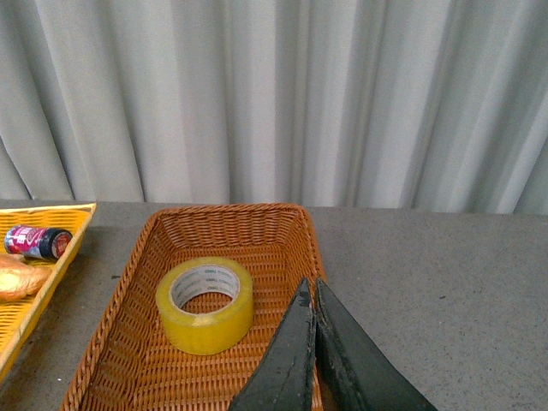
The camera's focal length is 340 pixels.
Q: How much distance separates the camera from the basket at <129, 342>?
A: 371 mm
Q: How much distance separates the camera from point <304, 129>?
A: 647 mm
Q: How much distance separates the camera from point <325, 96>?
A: 594 mm
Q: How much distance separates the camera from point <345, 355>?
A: 68 mm
